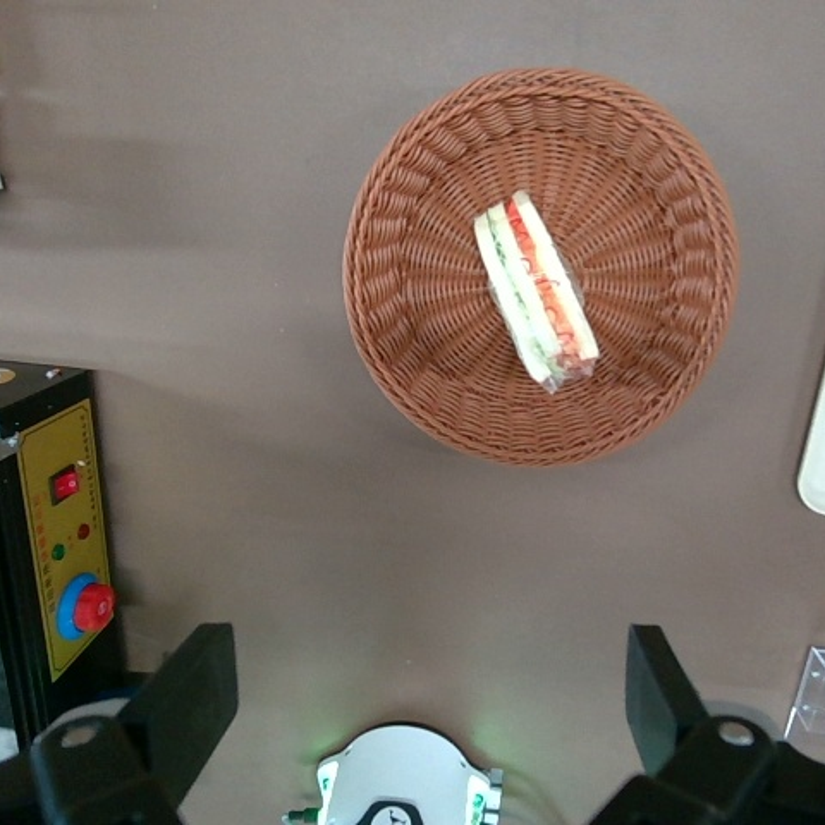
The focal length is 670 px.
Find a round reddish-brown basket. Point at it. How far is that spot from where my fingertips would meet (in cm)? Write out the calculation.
Where the fingertips would meet: pixel (436, 635), depth ~ 16.3 cm
Round reddish-brown basket: pixel (628, 193), depth ~ 51.3 cm
Forward = object depth - fingertip depth = 51.3 - 16.3 = 35.0 cm
Right of the fingertips ~ 12.2 cm
Down from the fingertips ~ -22.8 cm
Straight-line distance = sqrt(forward**2 + right**2 + down**2) = sqrt(35.0**2 + 12.2**2 + (-22.8)**2) = 43.5 cm
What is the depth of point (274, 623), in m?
0.671
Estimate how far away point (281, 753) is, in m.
0.728
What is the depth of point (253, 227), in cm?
54.3
